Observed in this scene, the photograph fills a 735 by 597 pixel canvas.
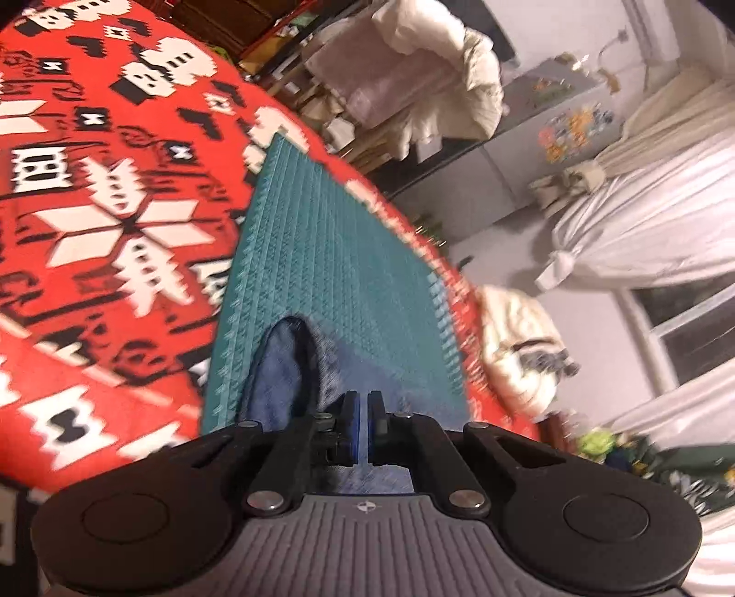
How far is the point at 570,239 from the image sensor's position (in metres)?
1.40

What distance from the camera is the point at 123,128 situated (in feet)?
0.46

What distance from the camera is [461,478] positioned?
0.211 ft

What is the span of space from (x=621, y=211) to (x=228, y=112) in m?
1.69

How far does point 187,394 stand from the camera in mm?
131

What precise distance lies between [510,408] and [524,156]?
1.45 meters

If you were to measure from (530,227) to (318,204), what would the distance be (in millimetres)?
1729

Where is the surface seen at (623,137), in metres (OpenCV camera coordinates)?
(1.348, -0.963, 1.222)

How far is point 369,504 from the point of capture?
57mm

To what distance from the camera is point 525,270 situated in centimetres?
161.5

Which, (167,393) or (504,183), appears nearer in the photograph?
(167,393)

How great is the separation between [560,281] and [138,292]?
63.43 inches

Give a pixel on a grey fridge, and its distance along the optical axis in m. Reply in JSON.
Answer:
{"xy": [528, 152], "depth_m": 1.393}

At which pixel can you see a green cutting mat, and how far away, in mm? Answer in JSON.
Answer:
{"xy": [331, 257], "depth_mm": 261}

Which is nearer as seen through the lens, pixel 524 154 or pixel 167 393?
pixel 167 393

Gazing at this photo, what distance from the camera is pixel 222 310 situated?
0.16 metres

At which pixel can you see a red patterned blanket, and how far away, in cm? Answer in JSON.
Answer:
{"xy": [115, 207], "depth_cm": 12.8}

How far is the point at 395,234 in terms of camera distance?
1.275 ft

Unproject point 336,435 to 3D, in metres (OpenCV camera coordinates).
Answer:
(-0.009, 0.035, 0.100)

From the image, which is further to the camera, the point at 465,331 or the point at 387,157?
the point at 387,157
